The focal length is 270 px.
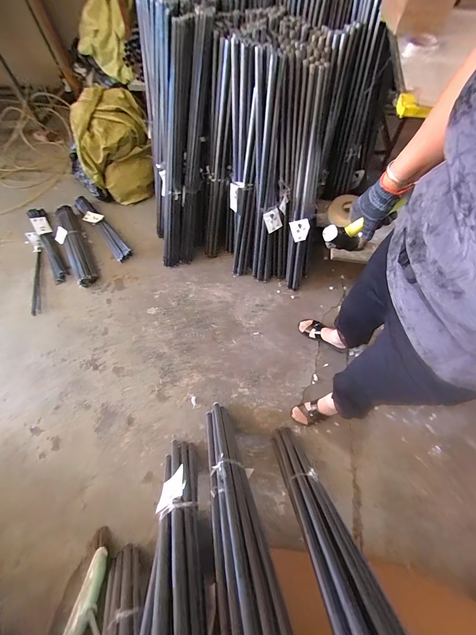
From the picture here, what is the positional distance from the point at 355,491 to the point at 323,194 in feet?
4.039

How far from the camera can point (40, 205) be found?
1.691 metres

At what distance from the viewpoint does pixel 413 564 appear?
0.880 m

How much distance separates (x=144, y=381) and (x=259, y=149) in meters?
1.048

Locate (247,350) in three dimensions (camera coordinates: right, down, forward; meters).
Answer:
(0.043, 0.155, 1.254)

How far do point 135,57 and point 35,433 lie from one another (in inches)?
67.41

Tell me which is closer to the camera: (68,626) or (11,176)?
(68,626)

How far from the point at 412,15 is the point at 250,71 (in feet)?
1.517

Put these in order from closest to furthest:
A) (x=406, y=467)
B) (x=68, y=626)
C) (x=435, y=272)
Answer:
1. (x=435, y=272)
2. (x=68, y=626)
3. (x=406, y=467)

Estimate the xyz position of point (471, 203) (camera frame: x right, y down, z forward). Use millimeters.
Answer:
(182, -88, 212)

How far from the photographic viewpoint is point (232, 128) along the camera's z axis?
106.7 cm

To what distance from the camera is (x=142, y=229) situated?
1.585 meters

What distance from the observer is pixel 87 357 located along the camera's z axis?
122.2cm

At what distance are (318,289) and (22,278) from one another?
1.513 meters

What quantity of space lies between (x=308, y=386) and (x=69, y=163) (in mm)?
1896

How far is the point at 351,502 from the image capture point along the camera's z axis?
979 mm

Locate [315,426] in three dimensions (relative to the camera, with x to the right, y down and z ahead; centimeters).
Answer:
(31.3, 43.8, 108.7)

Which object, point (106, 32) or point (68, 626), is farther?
point (106, 32)

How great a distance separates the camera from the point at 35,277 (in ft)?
4.636

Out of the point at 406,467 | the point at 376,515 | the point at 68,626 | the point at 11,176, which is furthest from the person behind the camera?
the point at 11,176

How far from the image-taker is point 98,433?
3.573 ft

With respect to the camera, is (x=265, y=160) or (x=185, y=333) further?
(x=185, y=333)

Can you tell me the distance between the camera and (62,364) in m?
1.218
